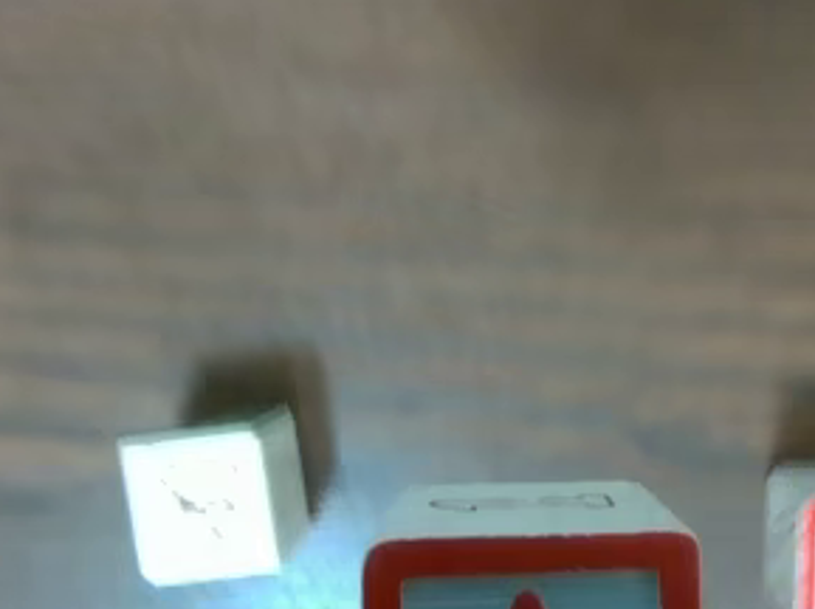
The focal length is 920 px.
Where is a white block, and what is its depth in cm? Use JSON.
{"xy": [215, 506], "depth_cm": 19.5}
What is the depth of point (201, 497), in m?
0.194
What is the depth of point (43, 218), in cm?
22.0
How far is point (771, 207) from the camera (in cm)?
21.8
